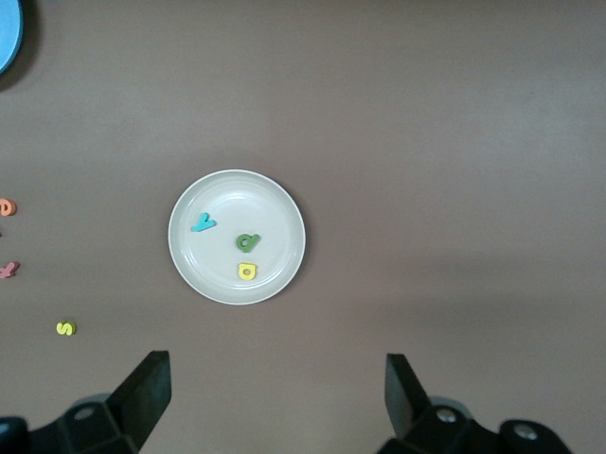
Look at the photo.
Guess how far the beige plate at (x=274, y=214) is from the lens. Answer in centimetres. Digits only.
54.0
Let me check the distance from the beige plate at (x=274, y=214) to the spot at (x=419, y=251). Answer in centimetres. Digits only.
22.5
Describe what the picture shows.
A white plate holding three small colourful letter-shaped pieces sits on a grey-brown surface, with more pieces and part of a blue round object at the left and black gripper fingers at the bottom.
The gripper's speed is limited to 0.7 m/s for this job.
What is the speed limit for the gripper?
The gripper's speed limit is 0.7 m/s.
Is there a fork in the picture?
No, there is no fork in view.
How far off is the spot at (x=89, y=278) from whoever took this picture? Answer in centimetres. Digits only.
56.4
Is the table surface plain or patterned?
plain, no pattern
